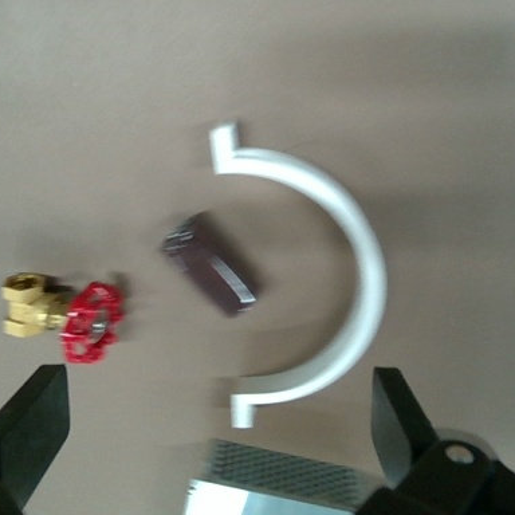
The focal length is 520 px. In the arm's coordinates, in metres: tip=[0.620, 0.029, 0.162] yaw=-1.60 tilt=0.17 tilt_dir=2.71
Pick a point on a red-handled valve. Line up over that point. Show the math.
Red-handled valve: at (74, 315)
Where the gripper would land: (253, 233)
Offset right in the image: about -0.103 m
Offset up in the image: about -0.038 m
Image right, in the arm's axes = (cos(yaw), sin(yaw)) = (cos(-1.60), sin(-1.60)) = (-0.029, -1.000)
Image up, in the arm's axes = (-sin(yaw), cos(yaw)) = (1.000, -0.029)
Move = offset right * image right + offset up * image up = -0.103 * (-0.029, -1.000) + (-0.038) * (1.000, -0.029) = (-0.035, 0.104) m
Goal = tip + move = (0.620, 0.029) + (-0.035, 0.104) = (0.585, 0.133) m
Length of the move = sqrt((-0.035)^2 + 0.104^2) = 0.110 m
Lined up before the move (within 0.02 m)? 0.110 >= 0.02, so no
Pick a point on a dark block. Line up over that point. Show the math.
Dark block: at (208, 264)
Where the gripper would land: (253, 233)
Offset right in the image: about -0.025 m
Offset up in the image: about -0.012 m
Image right, in the arm's axes = (cos(yaw), sin(yaw)) = (cos(-1.60), sin(-1.60)) = (-0.029, -1.000)
Image up, in the arm's axes = (-sin(yaw), cos(yaw)) = (1.000, -0.029)
Move = offset right * image right + offset up * image up = -0.025 * (-0.029, -1.000) + (-0.012) * (1.000, -0.029) = (-0.011, 0.025) m
Goal = tip + move = (0.620, 0.029) + (-0.011, 0.025) = (0.609, 0.054) m
Length of the move = sqrt((-0.011)^2 + 0.025^2) = 0.027 m
Lined up before the move (within 0.02 m)? 0.027 >= 0.02, so no
